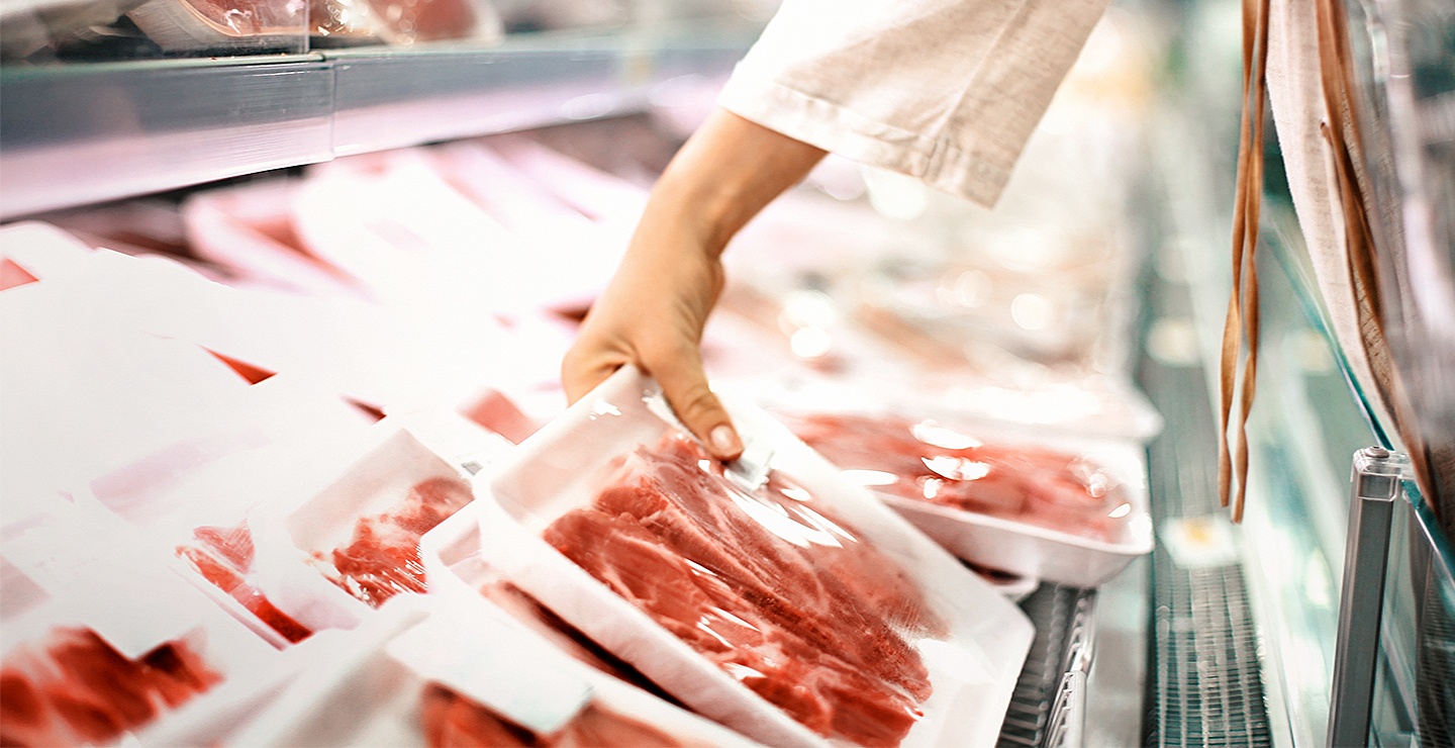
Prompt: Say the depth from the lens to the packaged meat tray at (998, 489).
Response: 28.8 inches.

